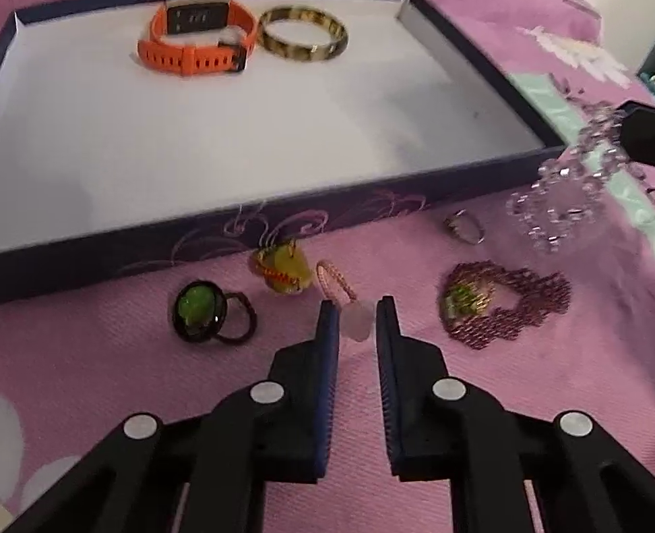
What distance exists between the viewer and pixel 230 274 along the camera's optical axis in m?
0.153

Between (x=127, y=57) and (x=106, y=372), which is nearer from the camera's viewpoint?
(x=106, y=372)

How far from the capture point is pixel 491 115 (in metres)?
0.238

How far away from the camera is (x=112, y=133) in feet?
0.562

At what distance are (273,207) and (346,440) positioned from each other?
0.082m

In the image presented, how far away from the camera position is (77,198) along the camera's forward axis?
15.2cm

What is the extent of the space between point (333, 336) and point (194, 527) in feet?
0.206

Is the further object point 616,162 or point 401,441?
point 616,162

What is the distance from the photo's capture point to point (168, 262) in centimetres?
14.4

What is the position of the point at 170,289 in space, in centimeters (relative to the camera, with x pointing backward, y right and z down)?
(-14.5, -5.7, 1.0)

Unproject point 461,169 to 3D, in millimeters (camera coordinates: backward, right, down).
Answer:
(-167, 58, -41)

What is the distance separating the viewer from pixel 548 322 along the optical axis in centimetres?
17.0

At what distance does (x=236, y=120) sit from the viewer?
19.2 cm

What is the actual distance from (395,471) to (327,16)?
0.277 metres

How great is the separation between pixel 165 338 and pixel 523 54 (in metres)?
0.370

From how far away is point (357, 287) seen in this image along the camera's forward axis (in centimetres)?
16.2

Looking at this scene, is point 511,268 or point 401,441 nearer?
point 401,441
